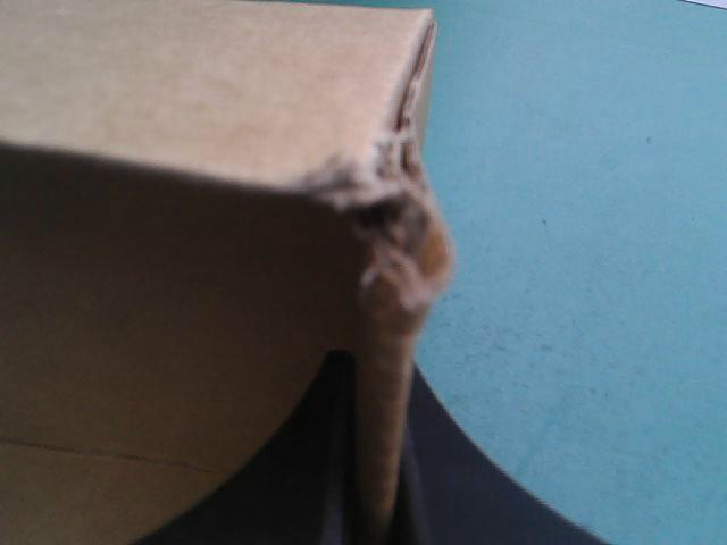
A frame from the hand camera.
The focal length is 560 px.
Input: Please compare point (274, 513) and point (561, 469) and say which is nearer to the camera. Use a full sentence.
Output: Between point (274, 513) and point (561, 469), the one that comes first in depth is point (274, 513).
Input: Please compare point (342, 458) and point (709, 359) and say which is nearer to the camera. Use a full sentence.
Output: Between point (342, 458) and point (709, 359), the one that comes first in depth is point (342, 458).
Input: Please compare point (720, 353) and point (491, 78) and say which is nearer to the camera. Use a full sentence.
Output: Between point (720, 353) and point (491, 78), the one that comes first in depth is point (720, 353).
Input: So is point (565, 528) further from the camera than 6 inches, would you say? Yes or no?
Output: no
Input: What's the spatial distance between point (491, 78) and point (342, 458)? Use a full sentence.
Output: The segment joining point (491, 78) and point (342, 458) has a length of 11.6 inches.
